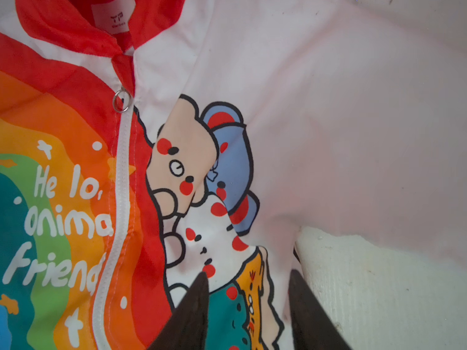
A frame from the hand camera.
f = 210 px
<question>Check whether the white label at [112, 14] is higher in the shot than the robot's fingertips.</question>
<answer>Yes.</answer>
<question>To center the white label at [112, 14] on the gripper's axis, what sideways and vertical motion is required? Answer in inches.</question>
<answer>To line the gripper up with the white label at [112, 14] in its own frame, it should move 5.0 inches left and 4.6 inches up.</answer>
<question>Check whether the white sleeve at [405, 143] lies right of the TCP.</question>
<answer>yes</answer>
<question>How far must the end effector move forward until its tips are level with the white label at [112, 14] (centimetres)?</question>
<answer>It's 15.9 centimetres.</answer>
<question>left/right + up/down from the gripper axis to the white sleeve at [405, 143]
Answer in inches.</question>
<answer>The gripper should go 4.6 inches right and 1.2 inches up.</answer>
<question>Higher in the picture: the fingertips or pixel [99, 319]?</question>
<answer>In the picture, the fingertips appear higher than pixel [99, 319].</answer>
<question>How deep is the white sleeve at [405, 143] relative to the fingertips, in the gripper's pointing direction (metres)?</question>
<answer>Approximately 0.088 metres.</answer>
